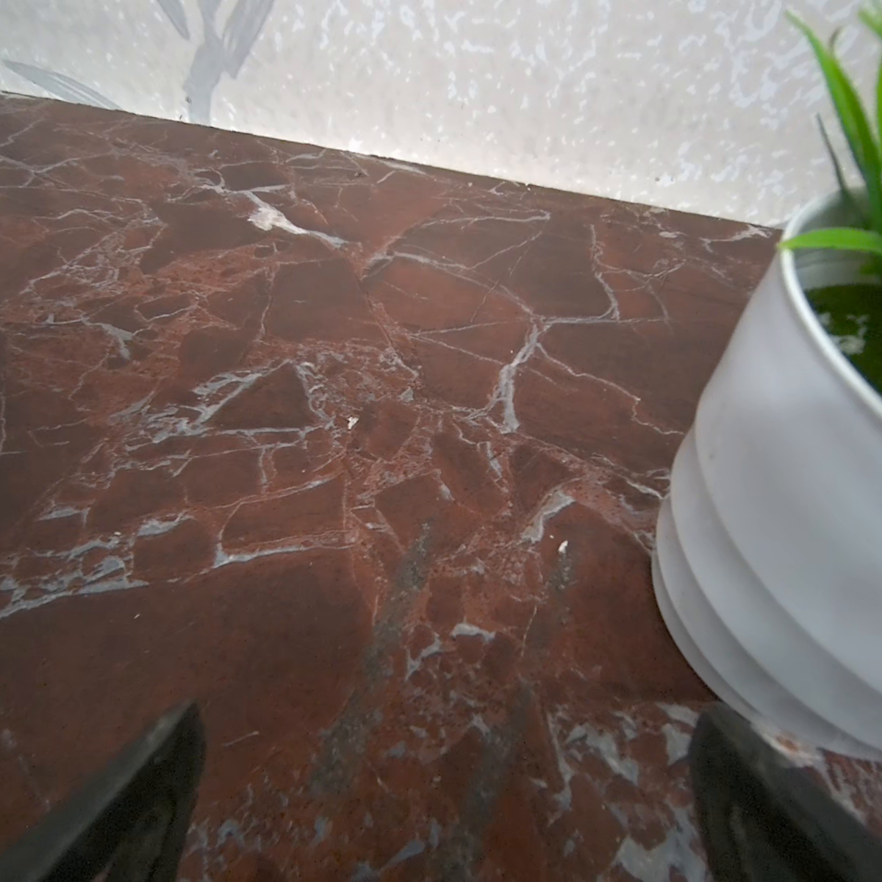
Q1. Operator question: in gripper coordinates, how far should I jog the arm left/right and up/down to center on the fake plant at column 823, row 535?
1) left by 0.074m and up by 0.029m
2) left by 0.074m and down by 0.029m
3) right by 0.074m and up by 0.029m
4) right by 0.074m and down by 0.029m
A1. 3)

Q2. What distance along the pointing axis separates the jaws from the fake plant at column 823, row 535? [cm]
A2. 1.8cm

